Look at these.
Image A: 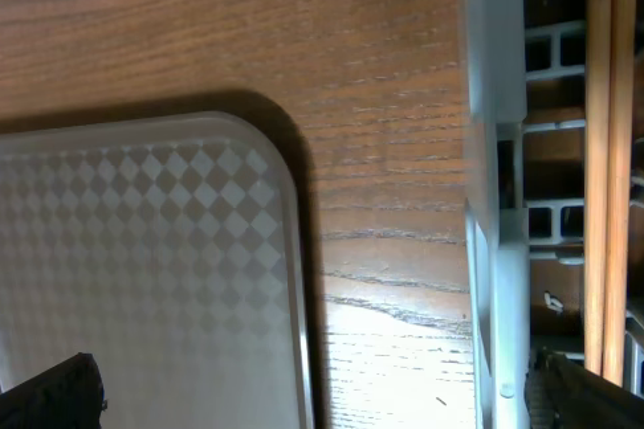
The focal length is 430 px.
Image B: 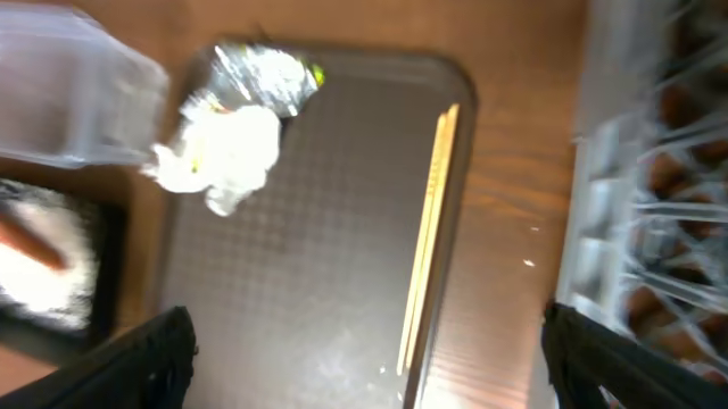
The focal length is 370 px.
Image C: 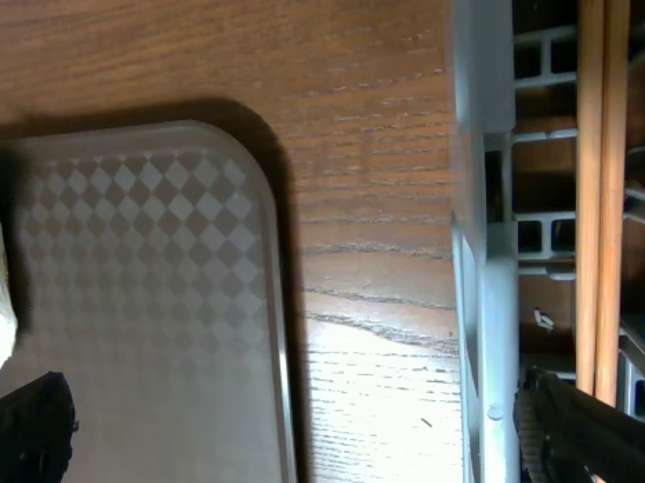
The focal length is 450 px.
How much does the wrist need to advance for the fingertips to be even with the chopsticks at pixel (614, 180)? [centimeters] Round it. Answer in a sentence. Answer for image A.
The chopsticks at pixel (614, 180) lie ahead of the gripper tips, along the gripper axis, by 8 centimetres.
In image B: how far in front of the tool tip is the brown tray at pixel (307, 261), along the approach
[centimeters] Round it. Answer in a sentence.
Looking down the gripper's axis, the fingertips are behind the brown tray at pixel (307, 261) by 23 centimetres.
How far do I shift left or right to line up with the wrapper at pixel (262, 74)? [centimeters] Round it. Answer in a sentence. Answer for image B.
The lateral move that lines the hand up with the wrapper at pixel (262, 74) is 9 centimetres to the left.
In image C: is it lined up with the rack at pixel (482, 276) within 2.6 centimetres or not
no
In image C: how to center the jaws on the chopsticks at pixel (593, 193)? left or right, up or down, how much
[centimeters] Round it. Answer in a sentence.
The lateral and vertical move bringing the gripper in line with the chopsticks at pixel (593, 193) is 11 centimetres to the right and 2 centimetres up.
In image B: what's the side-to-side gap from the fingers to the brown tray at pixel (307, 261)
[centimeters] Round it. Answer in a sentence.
Centering the tool tip on the brown tray at pixel (307, 261) calls for a sideways translation of 5 centimetres to the left.
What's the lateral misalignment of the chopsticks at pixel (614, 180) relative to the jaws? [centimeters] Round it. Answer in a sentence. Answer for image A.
Measured sideways from the fingers, the position of the chopsticks at pixel (614, 180) is 11 centimetres to the right.
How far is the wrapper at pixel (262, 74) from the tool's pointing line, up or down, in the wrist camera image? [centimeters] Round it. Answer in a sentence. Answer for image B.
From the hand camera's perspective, the wrapper at pixel (262, 74) is offset from the gripper centerline by 4 centimetres up.
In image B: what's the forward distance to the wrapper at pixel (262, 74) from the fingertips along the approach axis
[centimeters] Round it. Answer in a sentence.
The forward distance from the fingertips along the gripper's pointing direction to the wrapper at pixel (262, 74) is 29 centimetres.
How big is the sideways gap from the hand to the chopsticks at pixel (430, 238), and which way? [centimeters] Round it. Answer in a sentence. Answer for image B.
The left-right offset of the chopsticks at pixel (430, 238) with respect to the end effector is 6 centimetres to the right.
